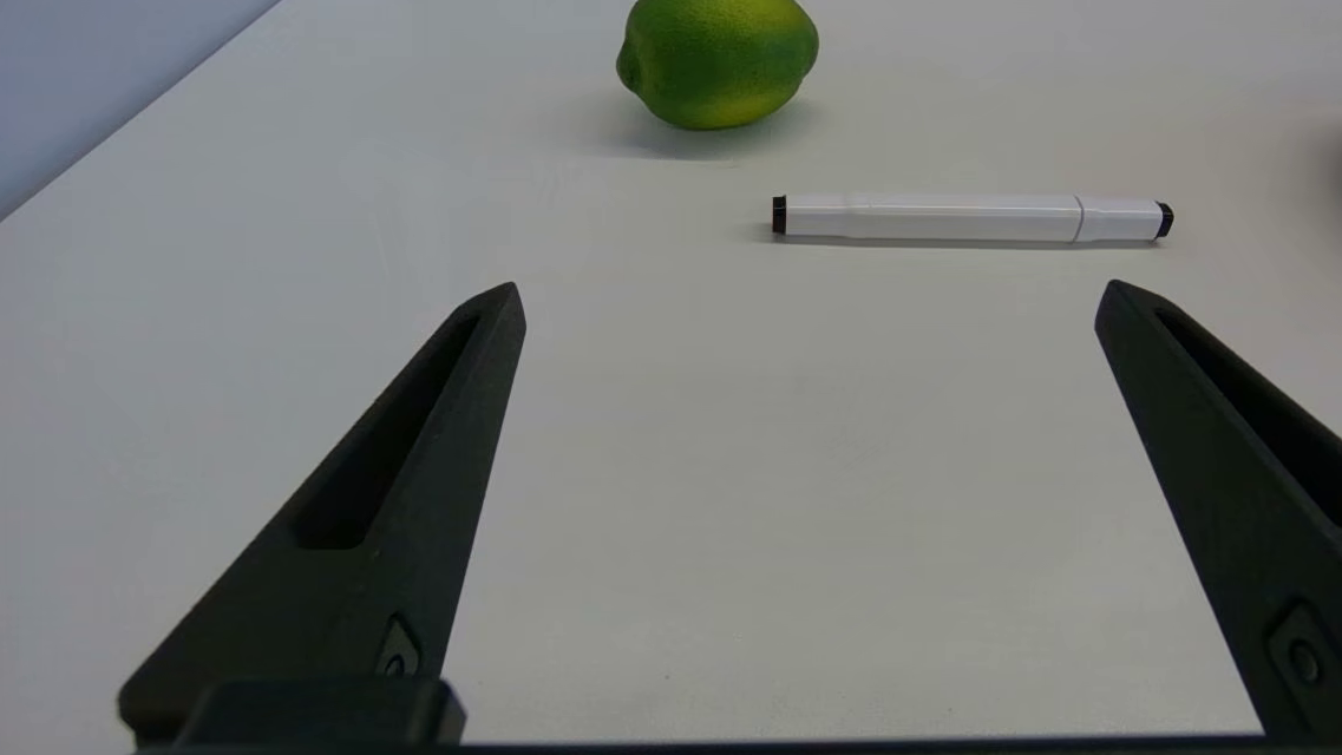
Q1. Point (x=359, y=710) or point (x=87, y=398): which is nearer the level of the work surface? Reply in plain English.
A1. The one that's lower is point (x=87, y=398).

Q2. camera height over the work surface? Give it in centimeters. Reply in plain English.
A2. The lens's height over the work surface is 17.0 cm.

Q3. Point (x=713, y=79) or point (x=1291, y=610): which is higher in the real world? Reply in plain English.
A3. The one that's higher is point (x=1291, y=610).

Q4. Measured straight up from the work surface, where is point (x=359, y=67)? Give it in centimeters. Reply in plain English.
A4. Relative to the work surface, the height of point (x=359, y=67) is 0.0 cm.

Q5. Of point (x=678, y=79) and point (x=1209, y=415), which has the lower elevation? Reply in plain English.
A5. Of point (x=678, y=79) and point (x=1209, y=415), point (x=678, y=79) is lower.

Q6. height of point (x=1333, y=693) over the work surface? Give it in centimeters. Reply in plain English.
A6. Measured up from the work surface, point (x=1333, y=693) is at 9.8 cm.

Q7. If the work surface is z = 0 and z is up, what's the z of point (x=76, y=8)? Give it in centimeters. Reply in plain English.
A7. Measured up from the work surface, point (x=76, y=8) is at 4.5 cm.

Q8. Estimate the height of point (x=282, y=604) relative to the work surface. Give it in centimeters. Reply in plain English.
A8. Measured up from the work surface, point (x=282, y=604) is at 10.8 cm.

